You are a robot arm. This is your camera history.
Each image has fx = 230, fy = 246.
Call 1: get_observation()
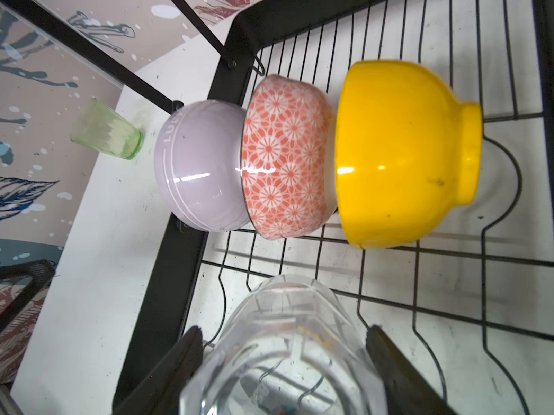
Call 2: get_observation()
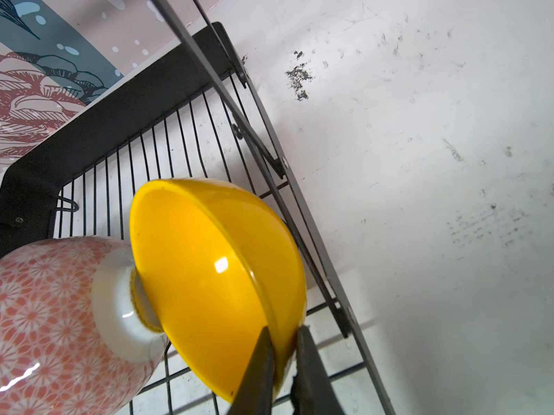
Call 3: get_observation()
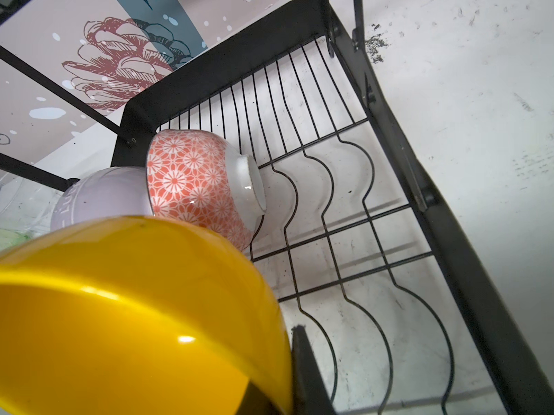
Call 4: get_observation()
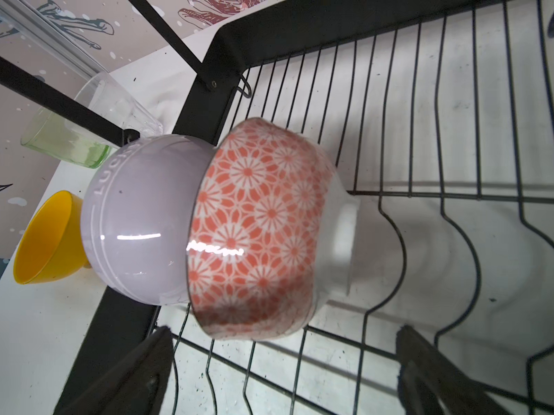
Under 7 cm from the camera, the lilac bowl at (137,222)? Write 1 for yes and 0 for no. 0
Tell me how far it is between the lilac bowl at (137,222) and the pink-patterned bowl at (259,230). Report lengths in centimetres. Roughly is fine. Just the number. 8
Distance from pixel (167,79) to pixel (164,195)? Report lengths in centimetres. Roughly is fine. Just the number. 39
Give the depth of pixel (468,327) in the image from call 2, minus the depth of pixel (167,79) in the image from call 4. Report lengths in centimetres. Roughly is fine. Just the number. -29
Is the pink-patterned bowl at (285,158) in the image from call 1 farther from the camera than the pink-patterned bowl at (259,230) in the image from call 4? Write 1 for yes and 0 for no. 1
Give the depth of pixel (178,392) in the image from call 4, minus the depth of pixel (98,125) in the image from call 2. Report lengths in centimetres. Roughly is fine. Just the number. -6
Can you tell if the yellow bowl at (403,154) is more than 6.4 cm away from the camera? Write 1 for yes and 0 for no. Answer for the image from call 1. 1
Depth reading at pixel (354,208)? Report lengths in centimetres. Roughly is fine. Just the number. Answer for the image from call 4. 11
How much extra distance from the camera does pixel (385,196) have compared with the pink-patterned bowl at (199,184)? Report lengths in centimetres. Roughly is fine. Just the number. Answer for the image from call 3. 5
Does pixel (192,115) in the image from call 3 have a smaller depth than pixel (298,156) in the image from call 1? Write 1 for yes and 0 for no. 0
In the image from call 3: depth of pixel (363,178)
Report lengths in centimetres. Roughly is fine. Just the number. 22
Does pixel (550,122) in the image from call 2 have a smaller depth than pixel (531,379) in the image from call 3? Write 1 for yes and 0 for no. 0
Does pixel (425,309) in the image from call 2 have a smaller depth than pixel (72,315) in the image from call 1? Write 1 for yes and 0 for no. 1
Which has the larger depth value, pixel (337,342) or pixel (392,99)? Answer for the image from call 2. pixel (392,99)
